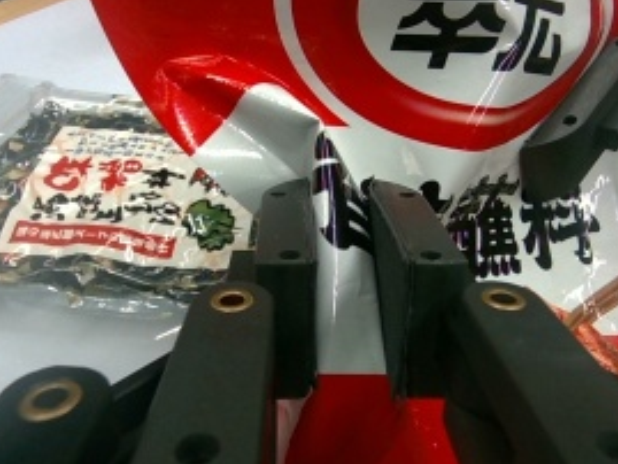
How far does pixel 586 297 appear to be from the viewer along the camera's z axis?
0.412 ft

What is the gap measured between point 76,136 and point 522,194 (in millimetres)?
254

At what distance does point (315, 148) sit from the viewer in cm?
10.9

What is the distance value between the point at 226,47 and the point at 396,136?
0.04 metres

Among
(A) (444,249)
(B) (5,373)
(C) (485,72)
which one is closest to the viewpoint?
(A) (444,249)

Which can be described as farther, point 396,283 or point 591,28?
point 591,28

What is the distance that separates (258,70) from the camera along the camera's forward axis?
0.11 m

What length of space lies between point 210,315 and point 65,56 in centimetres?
37.2

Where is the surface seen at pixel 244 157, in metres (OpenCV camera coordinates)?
(-0.014, -0.017, 0.112)

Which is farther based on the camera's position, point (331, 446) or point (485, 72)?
point (485, 72)

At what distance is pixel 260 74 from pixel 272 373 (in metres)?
0.07

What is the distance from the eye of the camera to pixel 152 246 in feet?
0.78

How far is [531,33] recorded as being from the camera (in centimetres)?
10.8

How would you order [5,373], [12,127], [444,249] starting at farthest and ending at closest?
[12,127]
[5,373]
[444,249]

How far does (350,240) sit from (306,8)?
4.9cm

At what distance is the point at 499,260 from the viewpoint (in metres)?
0.12

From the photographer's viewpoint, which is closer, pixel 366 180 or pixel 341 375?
pixel 341 375

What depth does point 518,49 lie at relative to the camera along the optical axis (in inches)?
4.24

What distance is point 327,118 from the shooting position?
0.364 feet

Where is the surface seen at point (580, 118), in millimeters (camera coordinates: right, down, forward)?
(57, -24, 104)

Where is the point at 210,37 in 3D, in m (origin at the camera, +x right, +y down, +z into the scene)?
(-0.021, -0.041, 0.105)

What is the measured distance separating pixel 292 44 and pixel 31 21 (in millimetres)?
393

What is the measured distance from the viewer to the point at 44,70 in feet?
1.18
